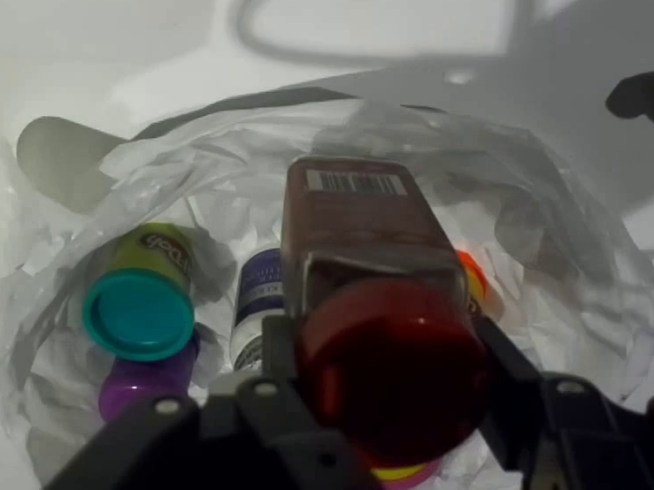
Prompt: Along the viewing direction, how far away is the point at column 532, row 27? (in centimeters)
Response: 28.0 centimeters.

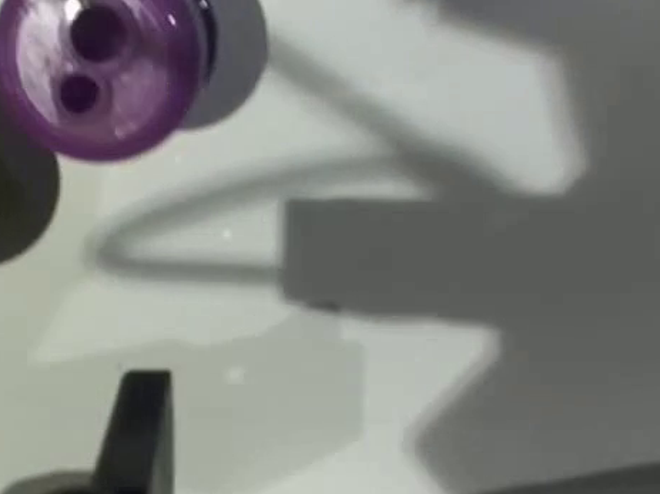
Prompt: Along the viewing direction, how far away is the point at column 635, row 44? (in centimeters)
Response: 27.9 centimeters.

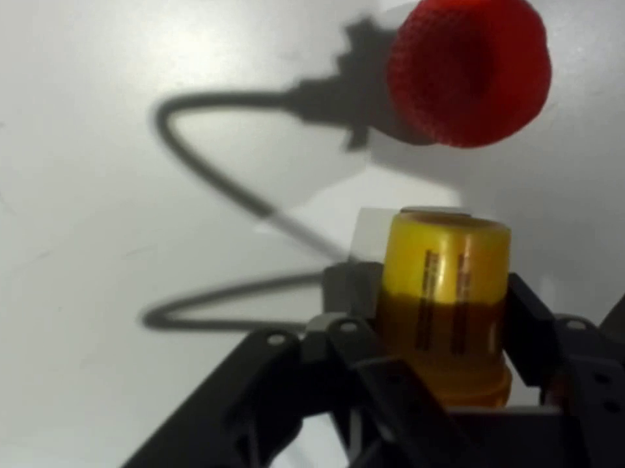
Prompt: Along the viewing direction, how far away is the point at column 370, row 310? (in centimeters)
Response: 14.8 centimeters.

